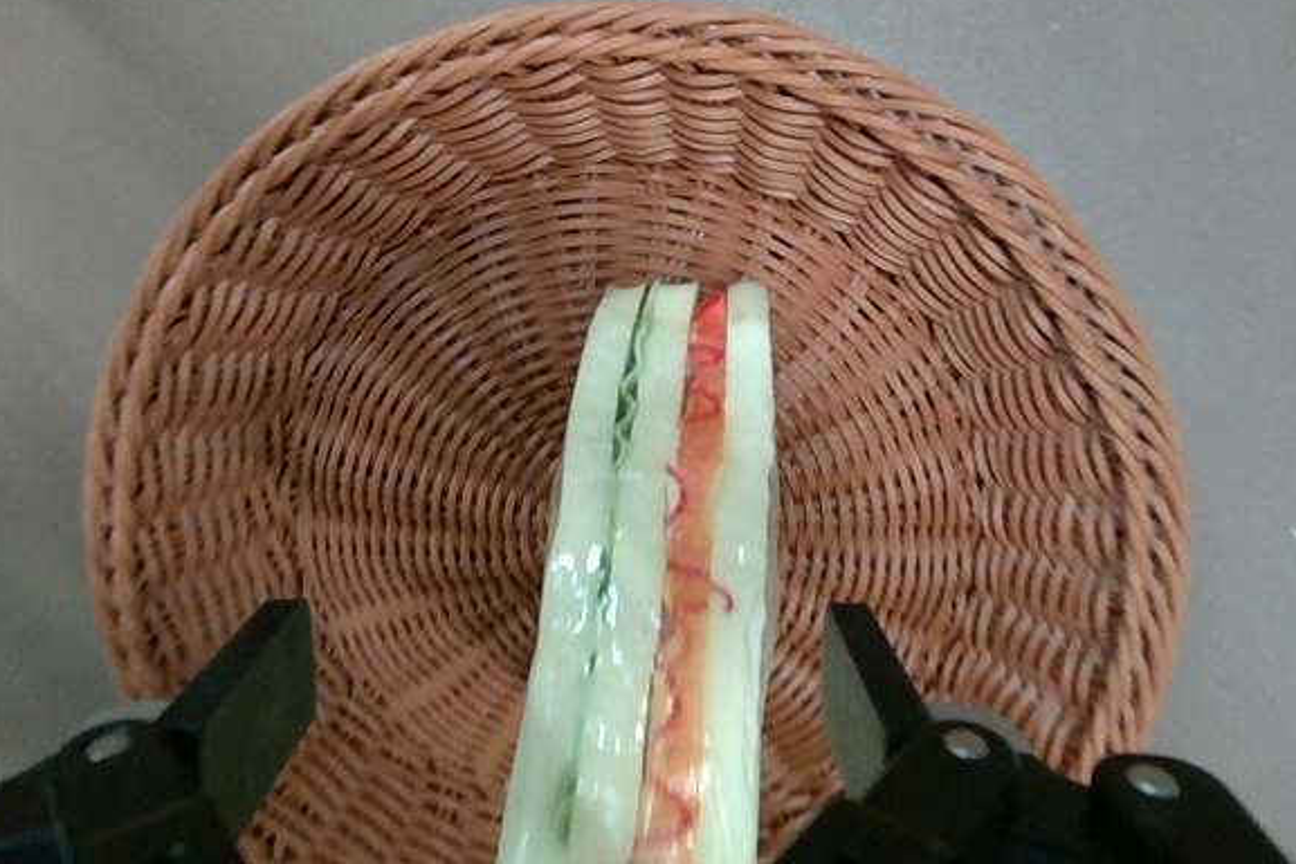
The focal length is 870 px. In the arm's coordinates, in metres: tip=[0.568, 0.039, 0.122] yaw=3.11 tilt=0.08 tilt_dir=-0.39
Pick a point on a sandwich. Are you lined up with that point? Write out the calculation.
Sandwich: at (665, 528)
Going straight down, the gripper lands at: (595, 549)
Error right in the picture ≈ 0.016 m
Error up in the picture ≈ 0.005 m
Picture right, in the arm's axes = (cos(yaw), sin(yaw)) = (cos(3.11), sin(3.11)) = (-1.000, 0.032)
Picture up, in the arm's axes = (-sin(yaw), cos(yaw)) = (-0.032, -1.000)
Move = error right * picture right + error up * picture up = 0.016 * (-1.000, 0.032) + 0.005 * (-0.032, -1.000) = (-0.016, -0.004) m
Goal = tip + move = (0.568, 0.039) + (-0.016, -0.004) = (0.552, 0.035) m
Length of the move = sqrt((-0.016)^2 + (-0.004)^2) = 0.016 m
Lined up (within 0.02 m)? 0.016 < 0.02, so yes
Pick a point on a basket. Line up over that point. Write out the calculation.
Basket: at (367, 214)
Going straight down, the gripper lands at: (595, 549)
Error right in the picture ≈ -0.070 m
Error up in the picture ≈ 0.076 m
Picture right, in the arm's axes = (cos(yaw), sin(yaw)) = (cos(3.11), sin(3.11)) = (-1.000, 0.032)
Picture up, in the arm's axes = (-sin(yaw), cos(yaw)) = (-0.032, -1.000)
Move = error right * picture right + error up * picture up = -0.070 * (-1.000, 0.032) + 0.076 * (-0.032, -1.000) = (0.068, -0.078) m
Goal = tip + move = (0.568, 0.039) + (0.068, -0.078) = (0.636, -0.039) m
Length of the move = sqrt(0.068^2 + (-0.078)^2) = 0.103 m
Already lined up (within 0.02 m)? 0.103 >= 0.02, so no
